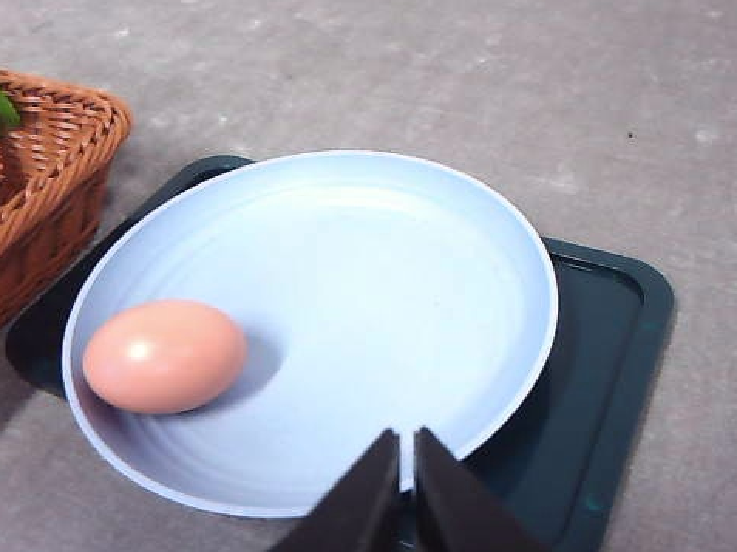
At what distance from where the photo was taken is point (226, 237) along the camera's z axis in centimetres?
34.1

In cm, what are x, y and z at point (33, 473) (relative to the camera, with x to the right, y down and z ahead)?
(-13.0, 7.7, 28.0)

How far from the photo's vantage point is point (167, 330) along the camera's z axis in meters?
0.261

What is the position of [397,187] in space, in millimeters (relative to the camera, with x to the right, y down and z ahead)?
(15, -44, 346)

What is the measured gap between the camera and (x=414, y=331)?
0.975ft

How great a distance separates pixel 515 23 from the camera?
0.493 m

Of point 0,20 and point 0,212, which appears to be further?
point 0,20

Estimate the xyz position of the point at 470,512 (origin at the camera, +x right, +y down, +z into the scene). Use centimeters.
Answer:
(1.3, 3.1, 9.0)

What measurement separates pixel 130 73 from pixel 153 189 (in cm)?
13.9

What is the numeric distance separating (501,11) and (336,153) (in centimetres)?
23.0

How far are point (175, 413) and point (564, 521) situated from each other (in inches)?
5.74

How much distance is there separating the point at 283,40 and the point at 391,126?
13.8 cm

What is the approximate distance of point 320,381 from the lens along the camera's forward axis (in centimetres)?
28.5

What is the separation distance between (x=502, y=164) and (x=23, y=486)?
27.3 centimetres

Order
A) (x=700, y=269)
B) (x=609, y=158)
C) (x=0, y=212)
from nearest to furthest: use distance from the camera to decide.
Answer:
(x=0, y=212), (x=700, y=269), (x=609, y=158)

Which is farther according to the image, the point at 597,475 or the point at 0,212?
the point at 0,212

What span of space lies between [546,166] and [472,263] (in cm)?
9.8

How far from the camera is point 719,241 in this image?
1.069 ft

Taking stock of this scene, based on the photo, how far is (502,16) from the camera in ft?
1.647

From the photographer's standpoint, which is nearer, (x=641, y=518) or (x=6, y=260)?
(x=641, y=518)

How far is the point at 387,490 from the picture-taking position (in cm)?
9.8

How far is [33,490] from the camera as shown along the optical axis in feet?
0.899

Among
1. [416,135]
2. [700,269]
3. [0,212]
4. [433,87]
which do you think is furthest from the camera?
[433,87]
